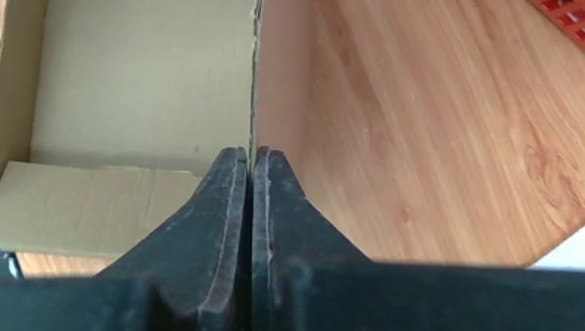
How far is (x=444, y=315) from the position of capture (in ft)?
0.11

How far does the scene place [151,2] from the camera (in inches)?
17.04

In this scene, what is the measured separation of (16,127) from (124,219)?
102 millimetres

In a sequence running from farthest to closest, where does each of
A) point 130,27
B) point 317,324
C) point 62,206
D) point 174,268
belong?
1. point 130,27
2. point 62,206
3. point 174,268
4. point 317,324

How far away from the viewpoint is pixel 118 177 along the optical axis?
1.288 ft

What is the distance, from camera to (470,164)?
45.0 centimetres

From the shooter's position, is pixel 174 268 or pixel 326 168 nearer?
pixel 174 268

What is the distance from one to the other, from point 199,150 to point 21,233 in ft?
0.42

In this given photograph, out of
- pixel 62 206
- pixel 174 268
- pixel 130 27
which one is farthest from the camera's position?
pixel 130 27

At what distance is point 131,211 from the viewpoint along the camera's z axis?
38.2 centimetres

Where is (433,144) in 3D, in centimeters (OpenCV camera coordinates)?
(9.7, -1.5, 44.8)

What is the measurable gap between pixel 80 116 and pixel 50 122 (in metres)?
0.02

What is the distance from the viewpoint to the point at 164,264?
82mm

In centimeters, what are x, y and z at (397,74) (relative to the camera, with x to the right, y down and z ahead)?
(7.3, -6.5, 44.5)

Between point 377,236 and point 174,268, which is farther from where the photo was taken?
point 377,236

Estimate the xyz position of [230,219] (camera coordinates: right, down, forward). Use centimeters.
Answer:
(-1.0, 0.8, 9.9)

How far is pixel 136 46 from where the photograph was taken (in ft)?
1.42

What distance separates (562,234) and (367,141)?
0.15 metres

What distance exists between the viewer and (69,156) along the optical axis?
43.3 centimetres

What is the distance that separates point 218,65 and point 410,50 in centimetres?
13.5

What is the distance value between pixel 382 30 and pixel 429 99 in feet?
0.19

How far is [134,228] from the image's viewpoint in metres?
0.38
